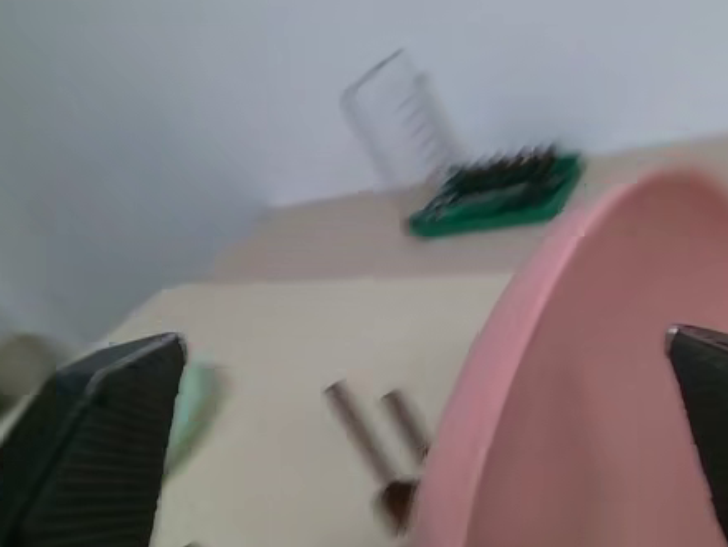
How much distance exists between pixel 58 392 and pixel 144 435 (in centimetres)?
1.4

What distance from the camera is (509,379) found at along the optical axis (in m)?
0.098

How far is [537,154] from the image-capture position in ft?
2.163

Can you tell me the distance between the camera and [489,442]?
0.094m

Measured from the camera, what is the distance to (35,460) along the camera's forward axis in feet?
0.202

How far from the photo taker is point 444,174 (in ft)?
2.460

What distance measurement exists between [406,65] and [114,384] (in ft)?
2.227

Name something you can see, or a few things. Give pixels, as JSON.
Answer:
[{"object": "pink plate", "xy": [621, 463]}]

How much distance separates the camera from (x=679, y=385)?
3.84 inches

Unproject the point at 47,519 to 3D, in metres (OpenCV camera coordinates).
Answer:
(-0.029, 0.023, 0.059)

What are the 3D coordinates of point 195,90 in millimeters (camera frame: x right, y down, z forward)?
(-223, -242, 879)

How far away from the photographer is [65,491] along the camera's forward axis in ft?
0.202

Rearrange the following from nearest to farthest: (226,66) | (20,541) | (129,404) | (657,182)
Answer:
(20,541), (129,404), (657,182), (226,66)

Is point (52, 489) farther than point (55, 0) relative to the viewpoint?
No

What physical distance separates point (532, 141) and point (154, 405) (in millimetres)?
648

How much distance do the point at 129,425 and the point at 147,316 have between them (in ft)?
2.806

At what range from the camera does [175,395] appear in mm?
96

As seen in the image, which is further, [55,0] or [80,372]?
[55,0]
